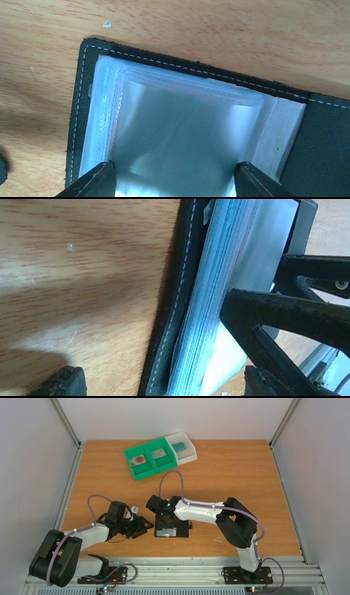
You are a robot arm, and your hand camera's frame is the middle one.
To line up with the sleeves located at 238,257, the gripper must shift right.
Projected onto the approach axis, the distance from the fingertips to the sleeves located at 238,257 comes to five centimetres.
